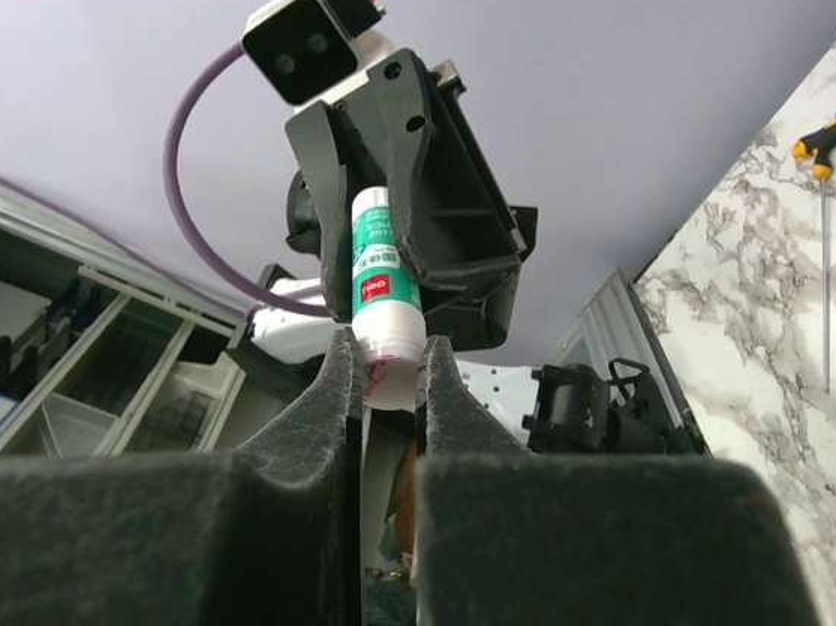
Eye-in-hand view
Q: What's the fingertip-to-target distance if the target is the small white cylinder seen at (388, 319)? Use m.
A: About 0.009 meters.
